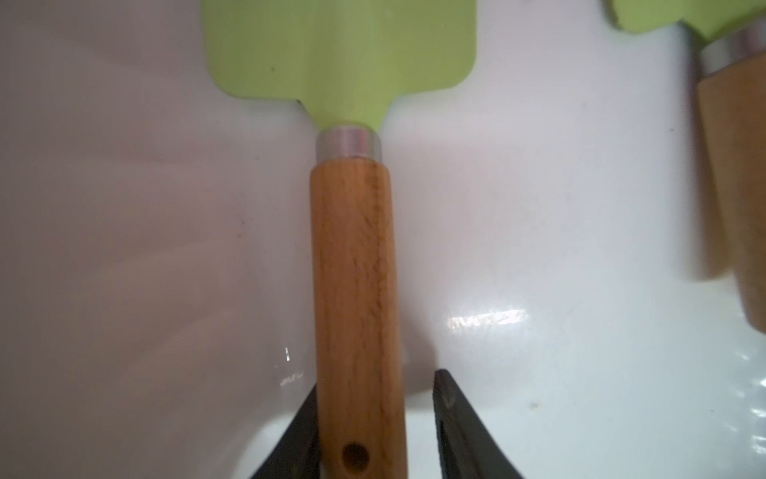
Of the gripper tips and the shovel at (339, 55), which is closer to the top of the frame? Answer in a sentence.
The shovel at (339, 55) is closer to the top edge than the gripper tips.

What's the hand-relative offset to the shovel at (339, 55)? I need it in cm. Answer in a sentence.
The TCP reaches the shovel at (339, 55) after a tool-frame translation of 1.2 cm left, 9.6 cm up and 2.2 cm forward.

